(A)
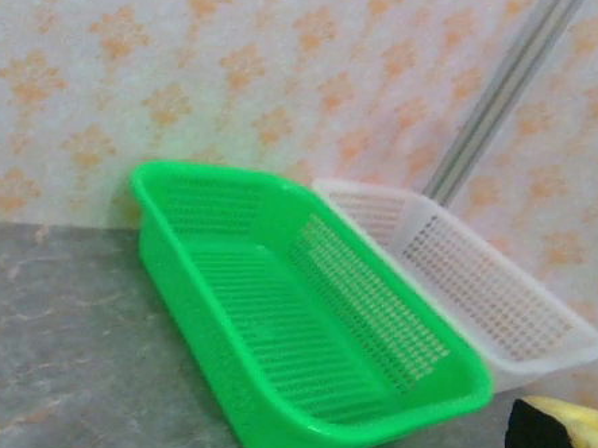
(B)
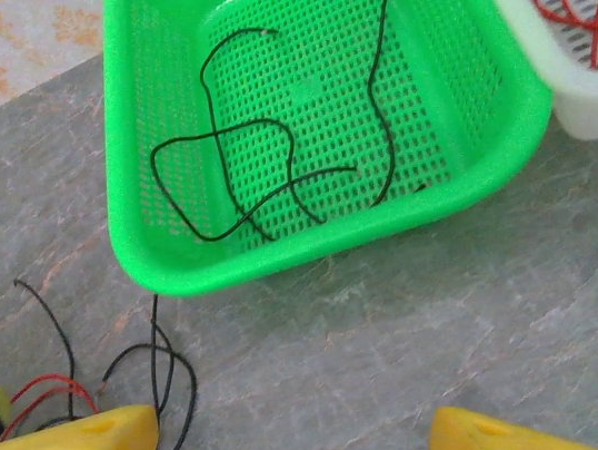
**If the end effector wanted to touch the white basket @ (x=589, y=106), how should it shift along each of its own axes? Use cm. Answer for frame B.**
right 13.3 cm, then up 5.1 cm, then forward 13.7 cm

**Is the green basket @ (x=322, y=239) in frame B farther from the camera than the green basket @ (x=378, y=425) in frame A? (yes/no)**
no

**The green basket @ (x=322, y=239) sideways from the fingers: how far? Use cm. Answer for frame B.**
right 1.5 cm

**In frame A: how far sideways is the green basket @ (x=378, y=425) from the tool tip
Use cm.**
right 9.6 cm

